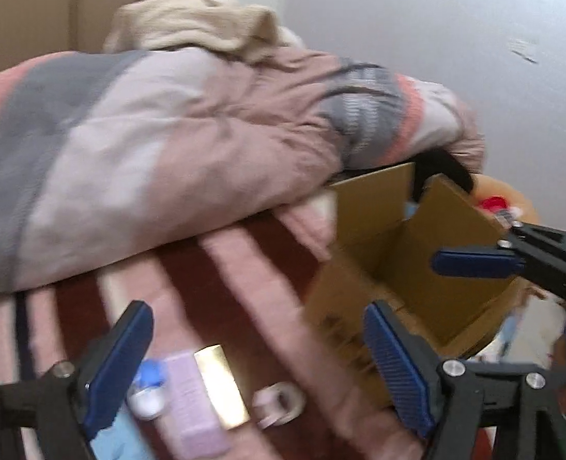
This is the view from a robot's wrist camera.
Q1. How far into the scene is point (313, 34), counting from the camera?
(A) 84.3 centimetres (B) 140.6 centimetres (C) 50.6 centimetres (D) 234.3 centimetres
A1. D

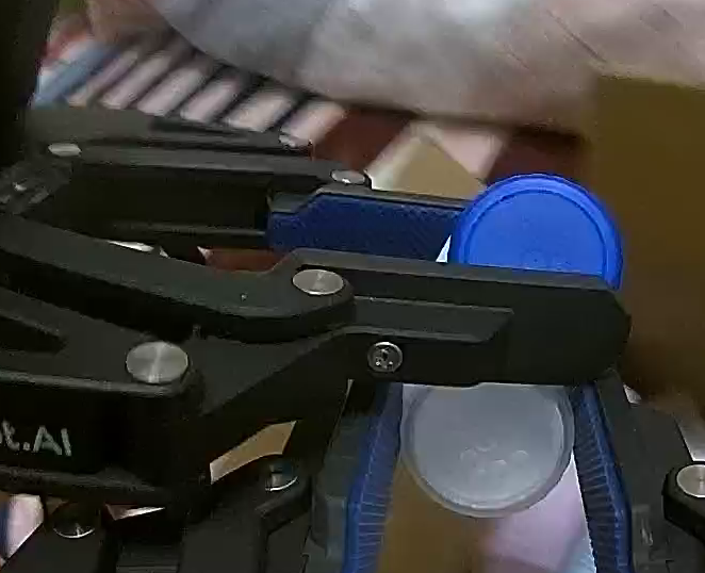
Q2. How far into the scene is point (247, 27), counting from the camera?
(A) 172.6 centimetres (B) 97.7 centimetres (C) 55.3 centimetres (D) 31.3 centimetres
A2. C

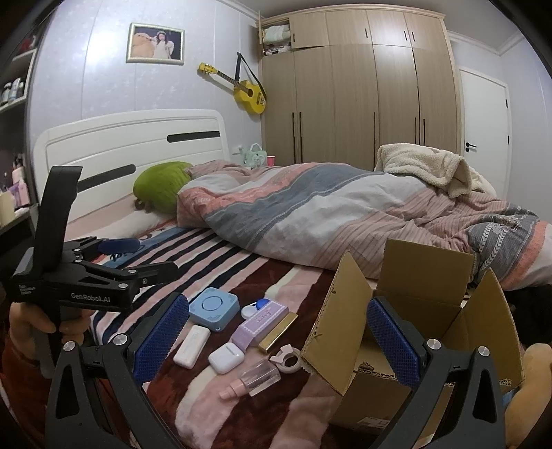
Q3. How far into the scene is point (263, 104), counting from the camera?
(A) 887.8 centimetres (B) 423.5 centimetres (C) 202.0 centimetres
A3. C

